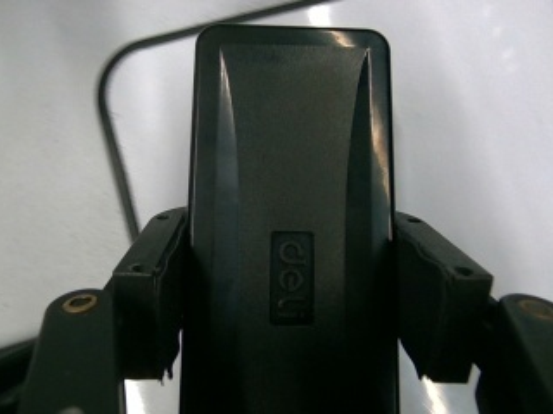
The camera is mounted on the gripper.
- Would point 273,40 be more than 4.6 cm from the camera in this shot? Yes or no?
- Yes.
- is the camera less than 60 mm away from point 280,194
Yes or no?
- No.
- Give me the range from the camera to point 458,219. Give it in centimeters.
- Approx. 12.3 cm.
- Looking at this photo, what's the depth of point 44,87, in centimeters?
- Approx. 11.6 cm.
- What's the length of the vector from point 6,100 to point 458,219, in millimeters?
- Approx. 150 mm.
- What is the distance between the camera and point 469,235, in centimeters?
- Approx. 12.3 cm.
